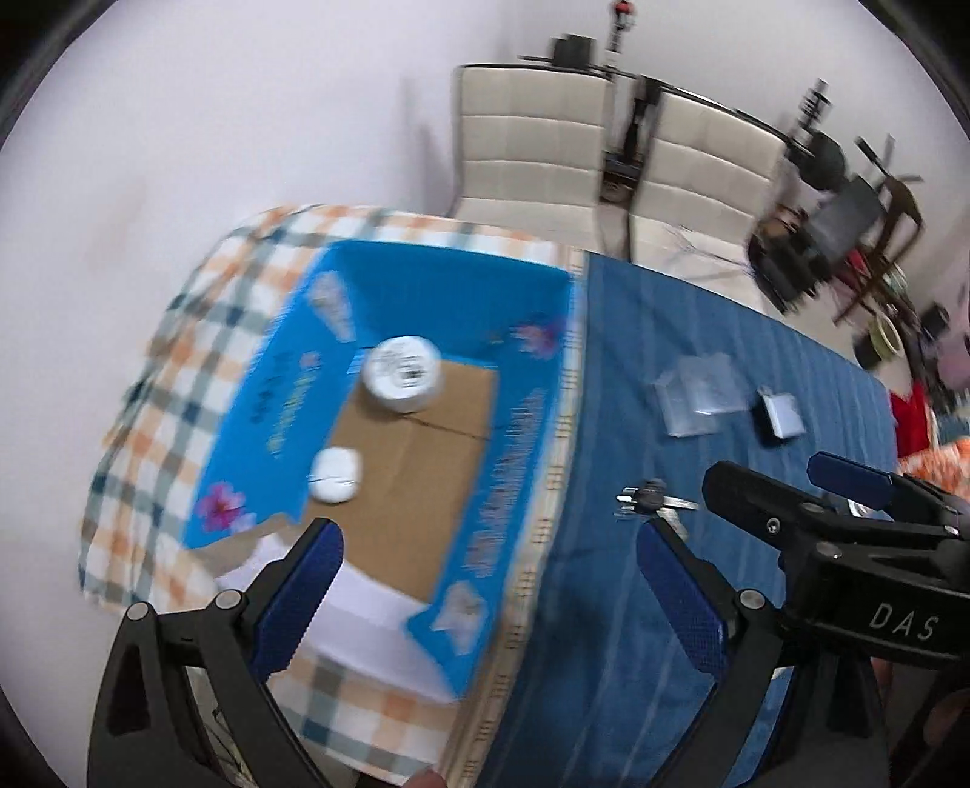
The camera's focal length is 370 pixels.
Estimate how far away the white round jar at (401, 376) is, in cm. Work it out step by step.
Real span ≈ 7.2 cm
Edges: (401, 337), (401, 413)
Span in the image = 413 - 337 = 76 px
Depth = focal length · real span / span in the image = 370 · 7.2 / 76 = 35.1 cm
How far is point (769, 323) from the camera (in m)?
0.40
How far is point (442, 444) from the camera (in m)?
0.35
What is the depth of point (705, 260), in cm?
83.4
